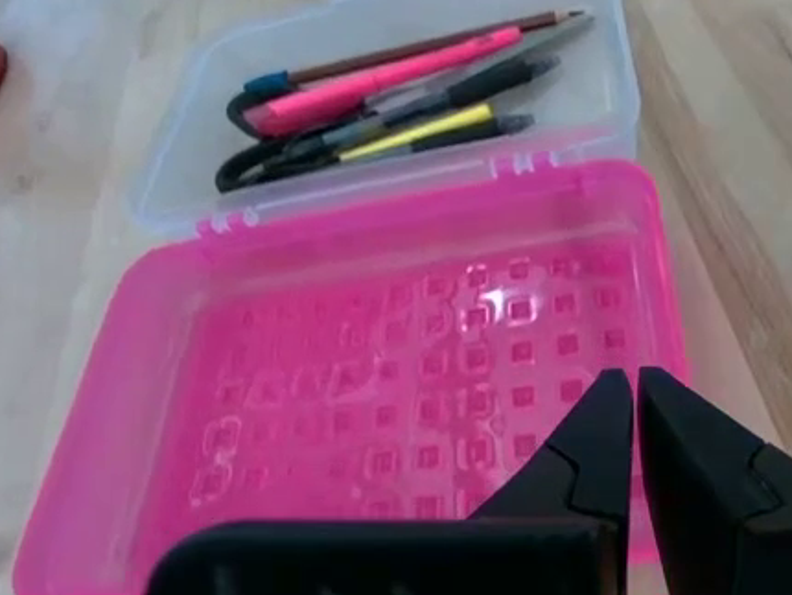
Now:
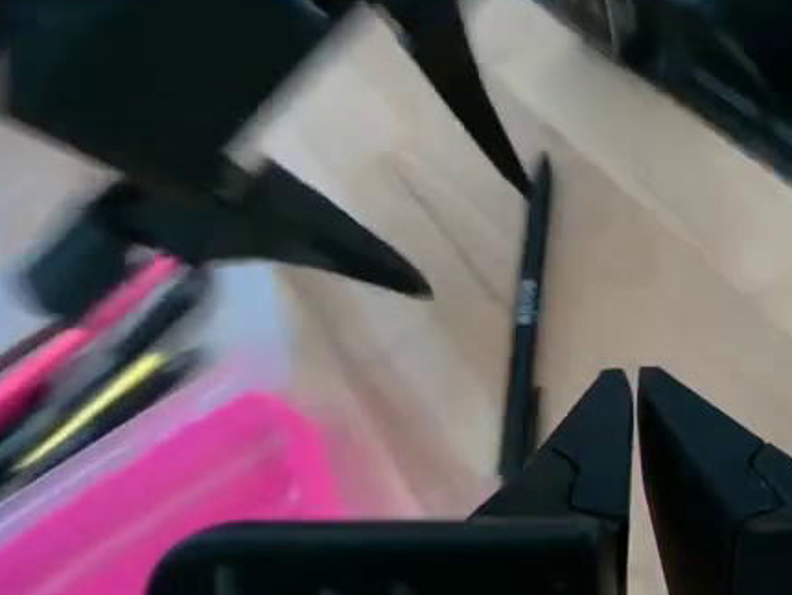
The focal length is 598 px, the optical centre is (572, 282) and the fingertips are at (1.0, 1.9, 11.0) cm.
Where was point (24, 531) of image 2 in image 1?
[356, 203]
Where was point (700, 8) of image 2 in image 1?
out of view
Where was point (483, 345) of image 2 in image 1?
out of view
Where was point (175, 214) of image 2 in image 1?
out of view
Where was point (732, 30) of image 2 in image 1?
out of view
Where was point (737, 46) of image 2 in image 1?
out of view
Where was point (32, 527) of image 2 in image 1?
[362, 203]
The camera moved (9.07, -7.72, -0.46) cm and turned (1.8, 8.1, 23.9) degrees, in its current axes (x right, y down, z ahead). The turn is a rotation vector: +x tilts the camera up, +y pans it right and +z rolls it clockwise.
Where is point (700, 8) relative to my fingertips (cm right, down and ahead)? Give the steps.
In image 1: out of view, so can't triangulate
Depth by eye ≈ 24.0 cm
Right of the camera = (x − centre x) × depth / focal length = (700 − 572) × 24.0 / 598 = 5.1 cm
Down from the camera = (y − centre y) × depth / focal length = (8 − 282) × 24.0 / 598 = -11.0 cm
From the fingertips = (right, down, depth) − fingertips = (5.1, -11.0, 24.0) − (1.0, 1.9, 11.0) = (4.1, -12.9, 13.0) cm
Between the fingers? no
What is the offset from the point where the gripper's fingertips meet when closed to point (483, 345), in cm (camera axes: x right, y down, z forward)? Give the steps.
In image 1: out of view, so can't triangulate
Depth by eye ≈ 24.3 cm
Right of the camera = (x − centre x) × depth / focal length = (483 − 572) × 24.3 / 598 = -3.6 cm
Down from the camera = (y − centre y) × depth / focal length = (345 − 282) × 24.3 / 598 = 2.6 cm
From the fingertips = (right, down, depth) − fingertips = (-3.6, 2.6, 24.3) − (1.0, 1.9, 11.0) = (-4.6, 0.7, 13.3) cm
Between the fingers? no
